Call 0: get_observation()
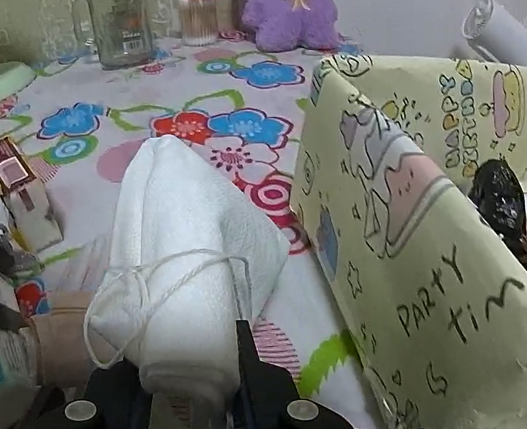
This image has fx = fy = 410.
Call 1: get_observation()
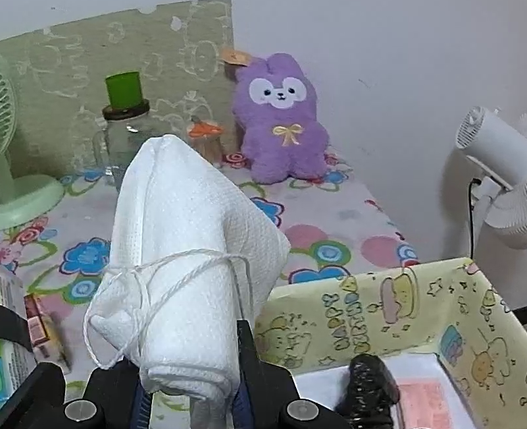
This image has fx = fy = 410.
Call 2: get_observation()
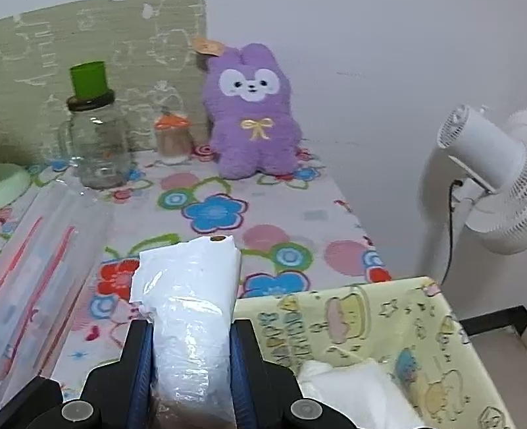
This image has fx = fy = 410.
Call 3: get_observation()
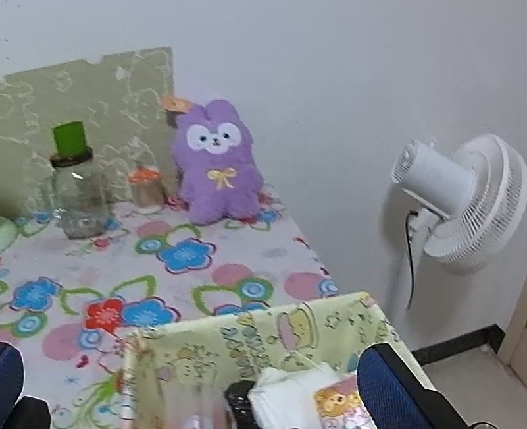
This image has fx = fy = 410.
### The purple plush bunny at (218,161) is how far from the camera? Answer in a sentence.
The camera is 639 mm from the purple plush bunny at (218,161).

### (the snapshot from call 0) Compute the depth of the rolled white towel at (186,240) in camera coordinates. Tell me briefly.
Maybe 107 mm.

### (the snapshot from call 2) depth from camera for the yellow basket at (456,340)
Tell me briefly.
219 mm, roughly.

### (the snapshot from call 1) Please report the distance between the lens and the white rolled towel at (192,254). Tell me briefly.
Approximately 104 mm.

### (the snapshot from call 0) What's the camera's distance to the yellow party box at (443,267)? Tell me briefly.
Roughly 94 mm from the viewpoint.

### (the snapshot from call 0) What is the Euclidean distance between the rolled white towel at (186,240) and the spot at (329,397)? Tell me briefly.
Roughly 94 mm.

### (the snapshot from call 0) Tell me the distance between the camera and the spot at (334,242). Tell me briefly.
Around 168 mm.

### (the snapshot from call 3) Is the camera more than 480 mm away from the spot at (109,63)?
Yep.

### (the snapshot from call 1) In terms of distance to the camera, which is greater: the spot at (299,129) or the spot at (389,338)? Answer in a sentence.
I'd go with the spot at (299,129).

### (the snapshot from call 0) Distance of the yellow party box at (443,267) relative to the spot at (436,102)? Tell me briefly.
Approximately 126 mm.

